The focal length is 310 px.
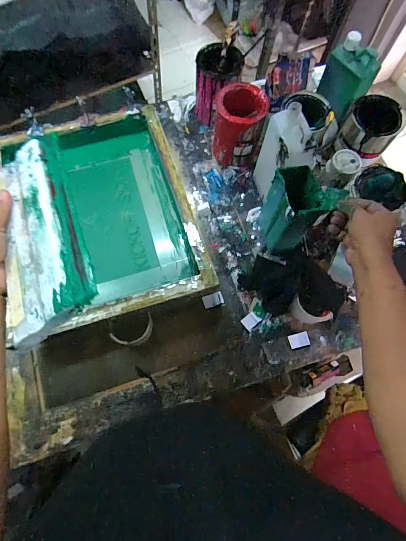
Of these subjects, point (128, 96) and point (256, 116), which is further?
point (128, 96)

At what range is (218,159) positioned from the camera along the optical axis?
2.511 ft

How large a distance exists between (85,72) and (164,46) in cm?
106.1

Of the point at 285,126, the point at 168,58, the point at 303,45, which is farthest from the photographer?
the point at 168,58

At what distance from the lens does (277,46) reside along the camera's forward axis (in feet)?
5.50

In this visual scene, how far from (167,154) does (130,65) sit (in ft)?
3.17

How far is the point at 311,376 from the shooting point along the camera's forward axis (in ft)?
2.10

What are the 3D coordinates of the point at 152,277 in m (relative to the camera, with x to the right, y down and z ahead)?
(-0.104, 0.015, 0.642)

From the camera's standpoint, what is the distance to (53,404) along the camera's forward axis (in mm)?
604

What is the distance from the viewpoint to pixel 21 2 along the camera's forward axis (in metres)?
1.09

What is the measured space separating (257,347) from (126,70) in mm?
1386

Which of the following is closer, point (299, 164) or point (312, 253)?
point (299, 164)

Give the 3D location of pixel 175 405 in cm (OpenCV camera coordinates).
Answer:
(-5.3, 26.2, 60.7)

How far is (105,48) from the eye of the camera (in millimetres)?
1337

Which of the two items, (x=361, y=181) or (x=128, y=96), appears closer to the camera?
(x=361, y=181)

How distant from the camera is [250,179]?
754 mm

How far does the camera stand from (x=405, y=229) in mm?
742

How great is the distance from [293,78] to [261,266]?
1.350 ft

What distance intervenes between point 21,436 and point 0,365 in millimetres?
320

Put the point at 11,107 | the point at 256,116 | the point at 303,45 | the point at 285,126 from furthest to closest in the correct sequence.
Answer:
the point at 303,45
the point at 11,107
the point at 256,116
the point at 285,126

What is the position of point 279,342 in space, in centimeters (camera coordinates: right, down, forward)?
(15.8, 15.0, 65.0)

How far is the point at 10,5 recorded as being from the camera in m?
1.09

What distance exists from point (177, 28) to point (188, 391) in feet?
7.85
